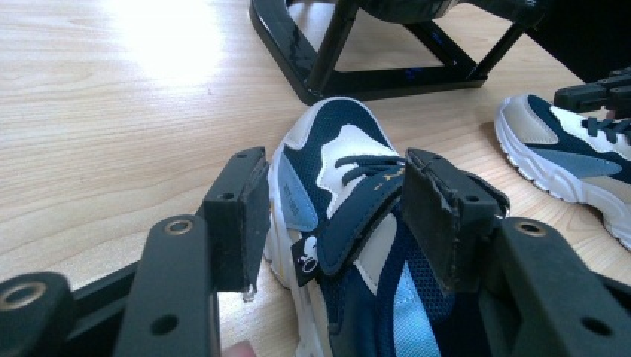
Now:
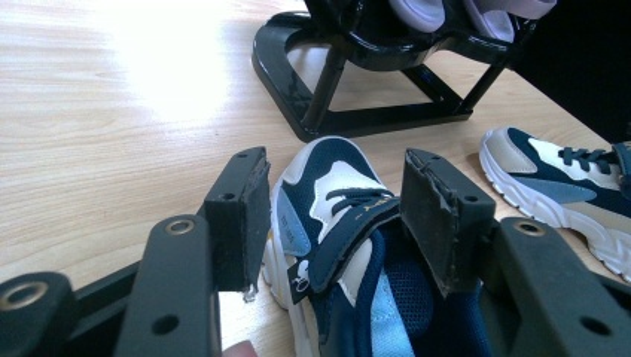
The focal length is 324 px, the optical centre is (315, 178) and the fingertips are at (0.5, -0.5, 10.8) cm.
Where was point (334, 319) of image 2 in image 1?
[348, 307]
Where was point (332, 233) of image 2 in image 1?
[345, 205]
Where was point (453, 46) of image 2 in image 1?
[476, 0]
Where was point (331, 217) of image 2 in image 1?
[341, 188]
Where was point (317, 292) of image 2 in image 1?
[328, 274]
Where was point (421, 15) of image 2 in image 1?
out of view
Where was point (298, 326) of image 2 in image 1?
[302, 308]
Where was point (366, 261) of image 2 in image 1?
[390, 239]
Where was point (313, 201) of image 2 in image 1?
[320, 169]
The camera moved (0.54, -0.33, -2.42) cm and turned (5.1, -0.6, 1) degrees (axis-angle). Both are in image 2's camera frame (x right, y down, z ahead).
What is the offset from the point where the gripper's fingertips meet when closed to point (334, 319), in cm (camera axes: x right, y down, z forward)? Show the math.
Same point in image 1: (348, 307)
Lens distortion: small
Corrected for the turn = (348, 307) rotated by (-5.1, 0.6, -1) degrees = (355, 341)
Parallax in y = 341 - 319 = 22 px
Pixels from centre = 341 - 178 = 163 px
Depth = (focal length · move down - pixels from centre · move ahead) / parallax = (324 · (-0.33) - 163 · (-2.42)) / 22 = (-106.92 - (-394.46)) / 22 = 287.54 / 22 = 13.1 cm
Right of the camera = (x - centre x) · depth / focal length = (334 - 315) · 13.1 / 324 = 0.8 cm
Down from the camera = (y - centre y) · depth / focal length = (319 - 178) · 13.1 / 324 = 5.7 cm
Offset = (right, down, depth) - fingertips = (0.8, 5.7, 13.1) - (0.5, -0.5, 10.8) = (0.3, 6.2, 2.3) cm
If I closed now, would that point be between the fingertips? no
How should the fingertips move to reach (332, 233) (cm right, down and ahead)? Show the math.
Same point in image 1: (345, 205)
Lens distortion: small
Corrected for the turn = (345, 205) rotated by (-5.1, 0.6, -1) degrees = (350, 234)
Parallax in x = 350 - 332 = 18 px
Pixels from centre = 350 - 315 = 35 px
Depth = (focal length · move right - pixels from centre · move ahead) / parallax = (324 · 0.54 - 35 · (-2.42)) / 18 = (174.96 - (-84.7)) / 18 = 259.66 / 18 = 14.4 cm
Right of the camera = (x - centre x) · depth / focal length = (332 - 315) · 14.4 / 324 = 0.8 cm
Down from the camera = (y - centre y) · depth / focal length = (233 - 178) · 14.4 / 324 = 2.4 cm
Offset = (right, down, depth) - fingertips = (0.8, 2.4, 14.4) - (0.5, -0.5, 10.8) = (0.3, 2.9, 3.6) cm
If I closed now, would that point be between the fingertips? no
